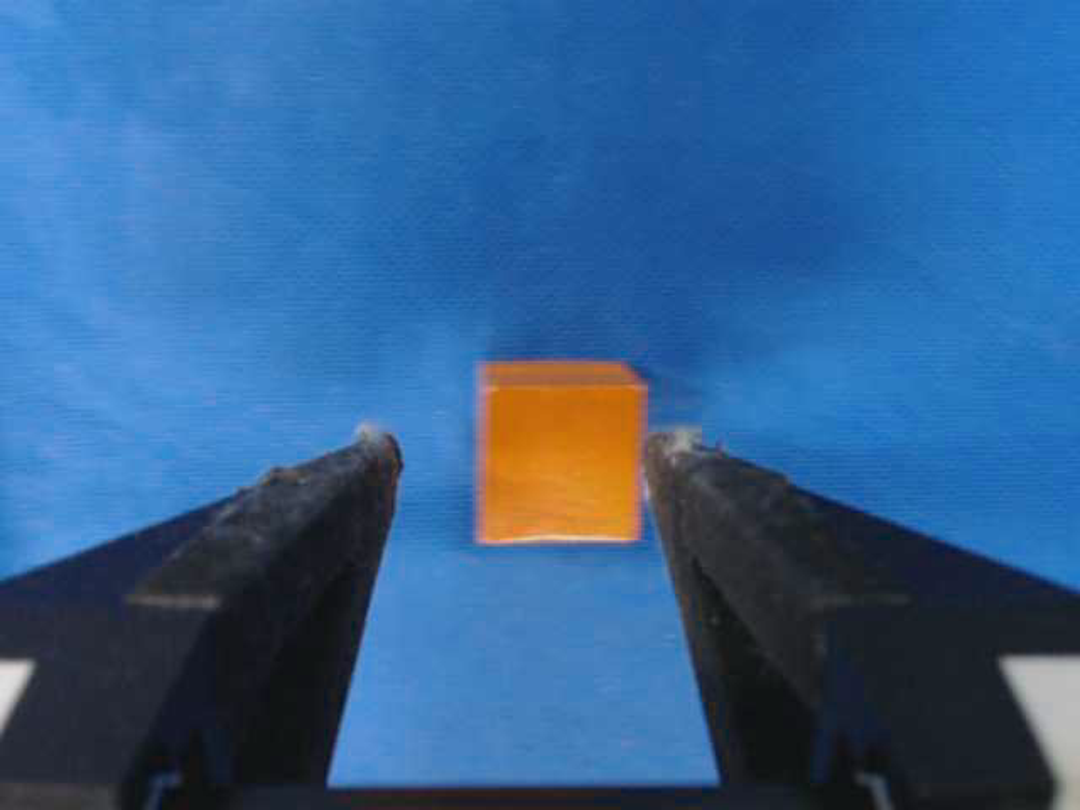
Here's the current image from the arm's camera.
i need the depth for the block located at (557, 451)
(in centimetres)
Approx. 17.2 cm.
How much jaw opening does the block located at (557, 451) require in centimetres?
Approx. 2.6 cm.
